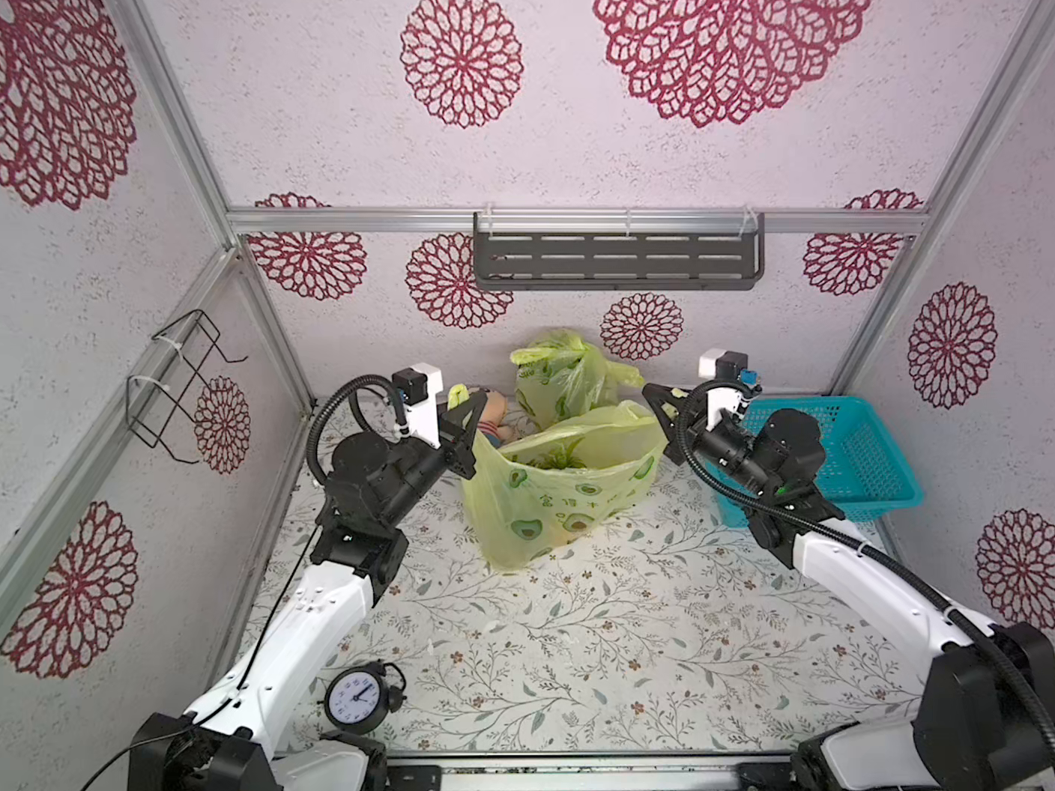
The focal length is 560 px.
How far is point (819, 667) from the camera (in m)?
0.871
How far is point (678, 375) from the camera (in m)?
1.249
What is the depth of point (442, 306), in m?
1.104
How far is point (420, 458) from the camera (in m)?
0.641
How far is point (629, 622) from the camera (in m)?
0.919
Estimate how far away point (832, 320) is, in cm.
113.2
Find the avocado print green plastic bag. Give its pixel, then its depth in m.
(562, 376), 0.968 m
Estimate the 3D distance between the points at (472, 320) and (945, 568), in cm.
95.3
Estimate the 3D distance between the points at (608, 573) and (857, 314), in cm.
72.9
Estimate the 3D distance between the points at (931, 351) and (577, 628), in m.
0.787
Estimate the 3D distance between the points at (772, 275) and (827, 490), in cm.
42.9
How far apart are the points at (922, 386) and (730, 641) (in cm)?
58.4
